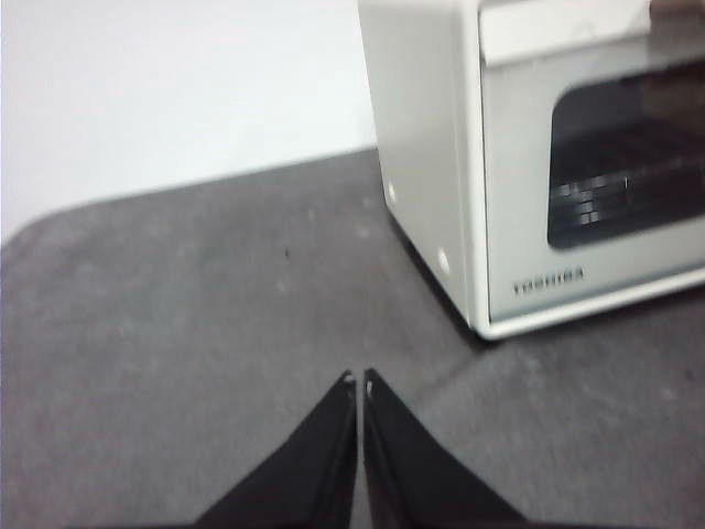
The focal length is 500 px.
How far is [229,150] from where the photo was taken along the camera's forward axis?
2.254 ft

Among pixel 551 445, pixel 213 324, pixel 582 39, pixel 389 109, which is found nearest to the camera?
pixel 582 39

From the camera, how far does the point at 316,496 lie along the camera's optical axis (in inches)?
2.77

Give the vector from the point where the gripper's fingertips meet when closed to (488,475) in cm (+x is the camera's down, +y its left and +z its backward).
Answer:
(7.4, -6.1, -10.7)

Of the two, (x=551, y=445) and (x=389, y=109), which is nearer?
(x=551, y=445)

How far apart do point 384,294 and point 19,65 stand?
0.54 m

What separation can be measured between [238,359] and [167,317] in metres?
0.10

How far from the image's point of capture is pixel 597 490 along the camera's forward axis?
8.85 inches

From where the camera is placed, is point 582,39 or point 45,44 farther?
point 45,44

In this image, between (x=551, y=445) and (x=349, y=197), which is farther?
(x=349, y=197)

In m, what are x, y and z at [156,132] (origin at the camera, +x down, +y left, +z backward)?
(-0.174, 0.267, -0.659)

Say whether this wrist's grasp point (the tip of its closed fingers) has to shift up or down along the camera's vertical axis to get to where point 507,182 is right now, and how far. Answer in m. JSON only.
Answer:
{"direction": "up", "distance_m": 0.066}

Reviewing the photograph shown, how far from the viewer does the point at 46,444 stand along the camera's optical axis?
0.30 m

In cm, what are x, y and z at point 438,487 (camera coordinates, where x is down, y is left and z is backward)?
(3.2, -1.1, -7.2)

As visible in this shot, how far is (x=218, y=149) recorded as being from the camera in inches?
26.91

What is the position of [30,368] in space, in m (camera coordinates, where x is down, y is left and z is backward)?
(0.077, 0.247, -0.375)

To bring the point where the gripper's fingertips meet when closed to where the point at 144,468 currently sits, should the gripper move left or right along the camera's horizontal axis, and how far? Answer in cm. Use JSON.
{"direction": "left", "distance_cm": 11.8}

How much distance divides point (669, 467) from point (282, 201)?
464 mm

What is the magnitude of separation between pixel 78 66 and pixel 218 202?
0.23 m

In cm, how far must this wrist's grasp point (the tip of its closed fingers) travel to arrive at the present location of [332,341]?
21.8

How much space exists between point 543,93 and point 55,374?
36.8 cm

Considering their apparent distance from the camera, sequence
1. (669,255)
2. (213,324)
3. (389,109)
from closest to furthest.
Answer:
(669,255) < (389,109) < (213,324)

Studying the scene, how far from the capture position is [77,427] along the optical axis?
1.028ft

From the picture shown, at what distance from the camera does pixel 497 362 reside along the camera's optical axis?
30.4 cm

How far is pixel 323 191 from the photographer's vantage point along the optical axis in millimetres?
596

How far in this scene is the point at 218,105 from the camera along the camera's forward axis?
0.66m

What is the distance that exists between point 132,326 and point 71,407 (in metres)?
0.09
